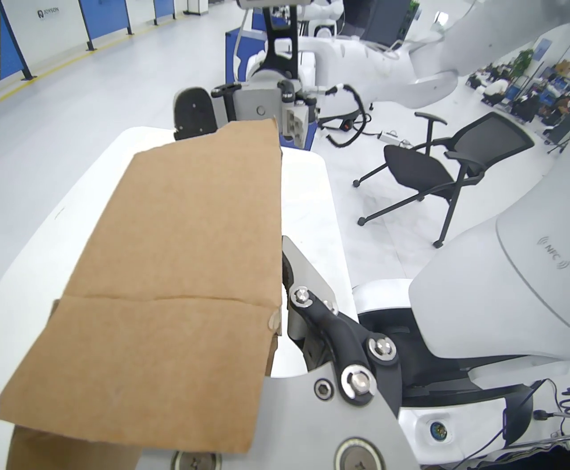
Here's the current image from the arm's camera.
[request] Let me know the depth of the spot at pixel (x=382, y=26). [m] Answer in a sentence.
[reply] The camera is 3.52 m from the spot at pixel (x=382, y=26).
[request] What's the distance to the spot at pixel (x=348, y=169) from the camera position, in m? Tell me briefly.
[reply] Somewhere near 1.92 m.
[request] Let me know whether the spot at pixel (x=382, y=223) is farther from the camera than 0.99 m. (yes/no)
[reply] yes
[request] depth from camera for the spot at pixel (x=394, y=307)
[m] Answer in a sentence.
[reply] Its depth is about 0.76 m.
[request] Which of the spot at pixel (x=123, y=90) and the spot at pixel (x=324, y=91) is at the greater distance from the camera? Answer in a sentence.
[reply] The spot at pixel (x=123, y=90) is the farther one.
